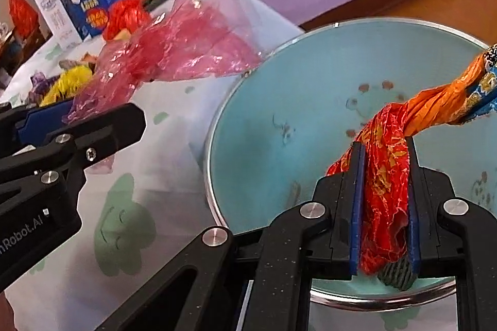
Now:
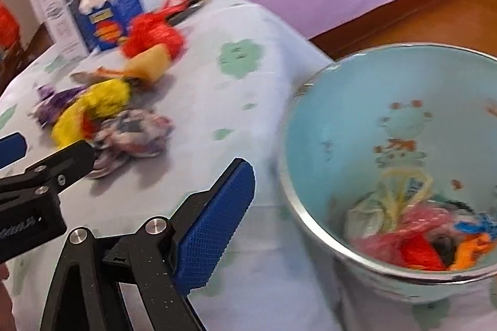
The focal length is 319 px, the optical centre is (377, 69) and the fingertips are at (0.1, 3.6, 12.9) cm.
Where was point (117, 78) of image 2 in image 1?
[84, 64]
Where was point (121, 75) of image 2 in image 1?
[91, 61]
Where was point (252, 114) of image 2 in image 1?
[192, 97]
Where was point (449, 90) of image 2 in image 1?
[424, 72]
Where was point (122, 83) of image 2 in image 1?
[86, 69]
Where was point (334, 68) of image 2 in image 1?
[287, 46]
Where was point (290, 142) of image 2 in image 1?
[225, 125]
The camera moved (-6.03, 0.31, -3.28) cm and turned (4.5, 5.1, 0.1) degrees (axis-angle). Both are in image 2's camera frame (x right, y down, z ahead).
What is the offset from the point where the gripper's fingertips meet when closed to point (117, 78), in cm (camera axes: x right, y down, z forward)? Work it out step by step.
Same point in image 1: (84, 64)
Lens distortion: too large to triangulate
Depth by eye ≈ 20.6 cm
Right of the camera ≈ -22.4 cm
Down from the camera ≈ 0.8 cm
From the fingertips = (right, down, depth) − fingertips = (-22.4, 0.8, 20.6) − (0.1, 3.6, 12.9) = (-22.5, -2.8, 7.7) cm
Between the fingers? no
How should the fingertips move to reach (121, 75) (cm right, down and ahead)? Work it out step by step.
Same point in image 1: (91, 61)
Lens distortion: too large to triangulate
Depth by eye ≈ 20.9 cm
Right of the camera ≈ -22.1 cm
Down from the camera ≈ 0.5 cm
From the fingertips = (right, down, depth) − fingertips = (-22.1, 0.5, 20.9) − (0.1, 3.6, 12.9) = (-22.2, -3.1, 8.0) cm
Between the fingers? no
